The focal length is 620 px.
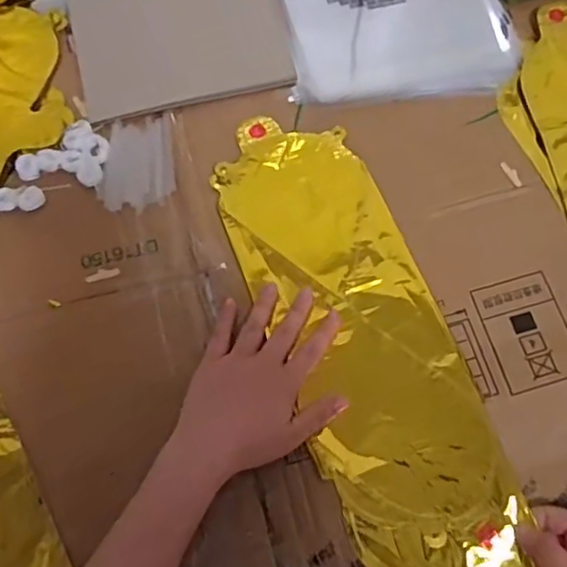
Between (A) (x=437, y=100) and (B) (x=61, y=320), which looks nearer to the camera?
(B) (x=61, y=320)

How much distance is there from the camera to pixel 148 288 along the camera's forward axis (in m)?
0.52

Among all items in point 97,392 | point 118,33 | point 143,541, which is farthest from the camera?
point 118,33

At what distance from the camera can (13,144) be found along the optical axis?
0.59 metres

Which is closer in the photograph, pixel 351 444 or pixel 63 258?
pixel 351 444

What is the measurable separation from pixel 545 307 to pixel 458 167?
147 millimetres

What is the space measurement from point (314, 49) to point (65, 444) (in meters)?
0.58

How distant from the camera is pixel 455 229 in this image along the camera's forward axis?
0.53 meters

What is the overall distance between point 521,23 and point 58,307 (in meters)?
0.52

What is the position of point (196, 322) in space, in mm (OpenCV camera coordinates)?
(-69, 31, 504)

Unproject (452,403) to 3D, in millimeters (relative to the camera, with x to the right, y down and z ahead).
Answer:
(130, 93, 468)

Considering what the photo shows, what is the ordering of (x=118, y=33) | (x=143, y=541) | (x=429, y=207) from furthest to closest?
(x=118, y=33) > (x=429, y=207) > (x=143, y=541)

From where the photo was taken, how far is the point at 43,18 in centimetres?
63.9

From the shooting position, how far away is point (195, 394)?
1.499 feet

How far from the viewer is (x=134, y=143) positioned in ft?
1.86

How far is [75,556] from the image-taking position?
1.460ft

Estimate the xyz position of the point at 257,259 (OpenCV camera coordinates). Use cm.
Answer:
(-2.1, -2.0, 51.9)

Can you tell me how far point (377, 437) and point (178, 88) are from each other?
0.45 meters

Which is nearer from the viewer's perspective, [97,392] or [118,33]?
[97,392]

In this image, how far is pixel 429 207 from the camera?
537mm

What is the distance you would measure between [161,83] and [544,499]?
21.82 inches

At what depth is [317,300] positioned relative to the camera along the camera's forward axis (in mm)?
502

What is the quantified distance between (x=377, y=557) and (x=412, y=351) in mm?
154
